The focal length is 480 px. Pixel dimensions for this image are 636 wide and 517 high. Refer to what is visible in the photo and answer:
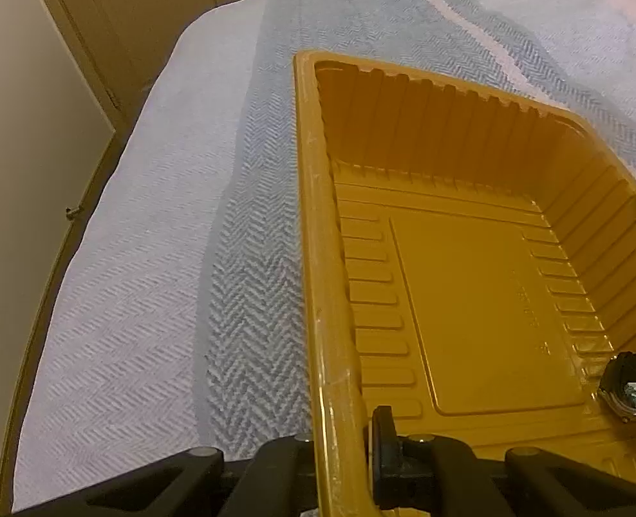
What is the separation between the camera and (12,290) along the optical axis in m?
1.34

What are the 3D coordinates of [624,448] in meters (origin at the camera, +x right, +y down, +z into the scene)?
(0.139, 0.085, 0.171)

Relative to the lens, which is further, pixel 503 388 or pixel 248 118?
pixel 248 118

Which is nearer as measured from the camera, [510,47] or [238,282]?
[238,282]

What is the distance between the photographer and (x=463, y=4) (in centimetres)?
68.2

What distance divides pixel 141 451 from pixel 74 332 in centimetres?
13.7

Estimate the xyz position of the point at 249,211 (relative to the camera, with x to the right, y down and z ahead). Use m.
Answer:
(-0.056, -0.038, 0.382)

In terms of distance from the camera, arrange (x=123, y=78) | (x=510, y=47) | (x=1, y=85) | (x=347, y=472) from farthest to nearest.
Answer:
(x=123, y=78) > (x=1, y=85) > (x=510, y=47) > (x=347, y=472)

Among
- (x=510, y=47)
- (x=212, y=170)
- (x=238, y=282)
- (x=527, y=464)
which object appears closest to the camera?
(x=527, y=464)

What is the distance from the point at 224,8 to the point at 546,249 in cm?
107.7

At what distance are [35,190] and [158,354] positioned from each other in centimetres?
163.8

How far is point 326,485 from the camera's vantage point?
0.308 feet

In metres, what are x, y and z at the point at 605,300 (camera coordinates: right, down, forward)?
(0.161, 0.021, 0.232)

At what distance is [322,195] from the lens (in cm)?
16.8

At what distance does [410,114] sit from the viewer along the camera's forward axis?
276 mm

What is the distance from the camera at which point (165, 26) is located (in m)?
1.96

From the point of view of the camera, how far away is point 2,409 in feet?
3.73

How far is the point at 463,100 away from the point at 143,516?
277 mm

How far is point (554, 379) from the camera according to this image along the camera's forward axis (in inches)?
7.86

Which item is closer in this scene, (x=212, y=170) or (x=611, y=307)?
(x=611, y=307)

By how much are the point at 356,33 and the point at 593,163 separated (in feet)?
1.71

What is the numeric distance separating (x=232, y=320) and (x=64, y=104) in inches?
80.47

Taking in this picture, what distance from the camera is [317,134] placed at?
7.59 inches
